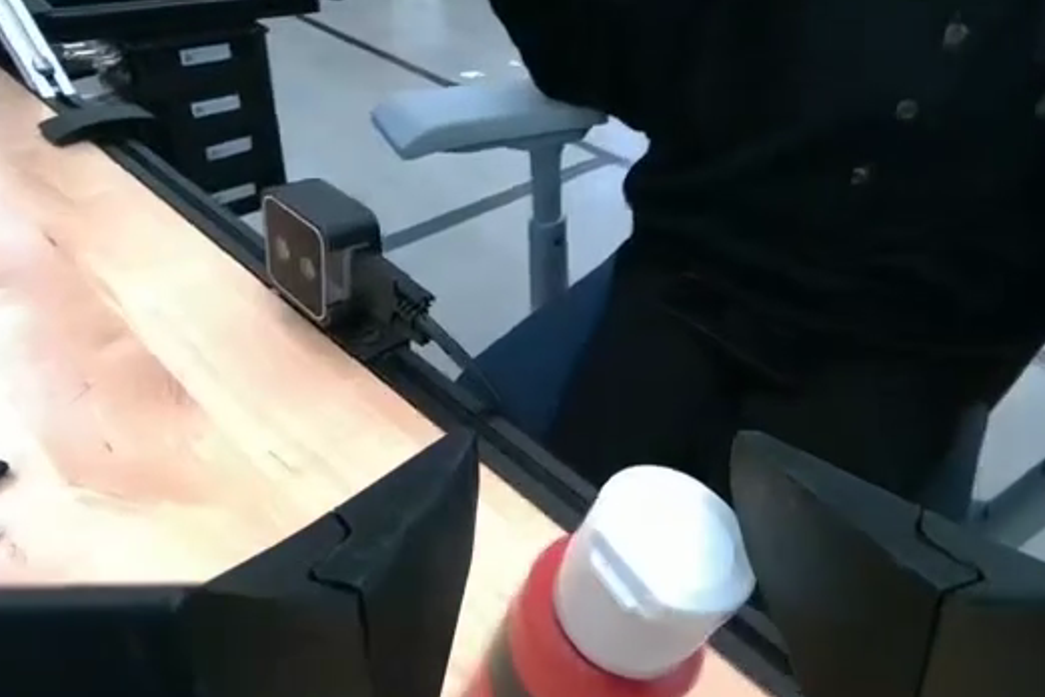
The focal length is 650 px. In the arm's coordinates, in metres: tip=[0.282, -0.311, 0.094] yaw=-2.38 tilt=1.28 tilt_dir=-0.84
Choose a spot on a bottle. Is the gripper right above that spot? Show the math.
Bottle: at (639, 583)
Going straight down, the gripper lands at: (601, 510)
Gap right in the image: about 0.005 m
Gap up in the image: about -0.013 m
Image right, in the arm's axes = (cos(yaw), sin(yaw)) = (cos(-2.38), sin(-2.38)) = (-0.724, -0.690)
Image up, in the arm's axes = (-sin(yaw), cos(yaw)) = (0.690, -0.724)
Move = gap right * image right + gap up * image up = 0.005 * (-0.724, -0.690) + (-0.013) * (0.690, -0.724) = (-0.013, 0.006) m
Target = tip + move = (0.282, -0.311) + (-0.013, 0.006) = (0.269, -0.305) m
Length of the move = sqrt((-0.013)^2 + 0.006^2) = 0.014 m
Lined up (within 0.02 m)? 0.014 < 0.02, so yes
